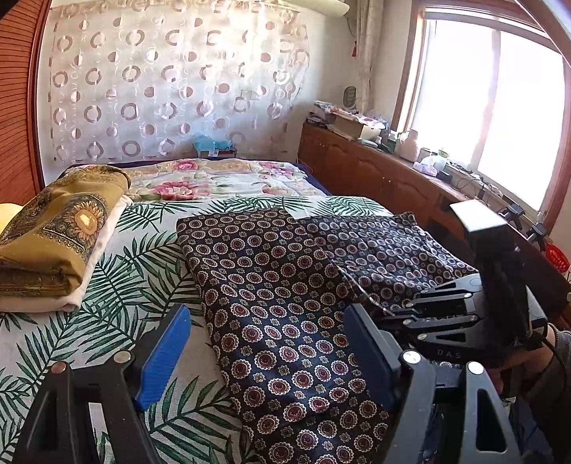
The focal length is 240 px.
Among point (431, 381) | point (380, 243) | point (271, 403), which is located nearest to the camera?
point (431, 381)

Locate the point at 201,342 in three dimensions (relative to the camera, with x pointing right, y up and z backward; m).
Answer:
(-0.071, -0.094, -0.187)

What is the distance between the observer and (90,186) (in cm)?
26.8

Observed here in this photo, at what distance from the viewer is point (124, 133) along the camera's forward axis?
1568 mm

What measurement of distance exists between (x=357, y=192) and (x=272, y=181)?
786mm

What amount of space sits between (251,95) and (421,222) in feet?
5.521

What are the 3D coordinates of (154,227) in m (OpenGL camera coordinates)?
(-0.182, 0.008, -0.307)

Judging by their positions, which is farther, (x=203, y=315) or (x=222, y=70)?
(x=222, y=70)

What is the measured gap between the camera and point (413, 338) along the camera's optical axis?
17.4cm

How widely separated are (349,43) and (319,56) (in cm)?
43.0

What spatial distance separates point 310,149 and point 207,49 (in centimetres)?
133.2

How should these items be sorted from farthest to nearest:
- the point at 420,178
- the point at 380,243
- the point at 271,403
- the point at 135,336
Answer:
the point at 420,178 > the point at 380,243 > the point at 135,336 > the point at 271,403

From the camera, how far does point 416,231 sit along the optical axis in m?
0.441

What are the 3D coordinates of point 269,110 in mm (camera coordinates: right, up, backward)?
(-125, 1114, -2044)

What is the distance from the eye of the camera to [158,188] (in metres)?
1.017

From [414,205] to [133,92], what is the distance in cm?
219.2

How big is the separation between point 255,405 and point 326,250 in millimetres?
224

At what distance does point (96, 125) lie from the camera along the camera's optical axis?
1.397m

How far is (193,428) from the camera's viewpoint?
12.0 cm

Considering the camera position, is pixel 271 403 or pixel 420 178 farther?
pixel 420 178

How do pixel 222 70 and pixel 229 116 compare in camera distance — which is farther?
pixel 229 116

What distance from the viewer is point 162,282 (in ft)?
0.760

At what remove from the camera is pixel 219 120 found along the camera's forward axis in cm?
192.2
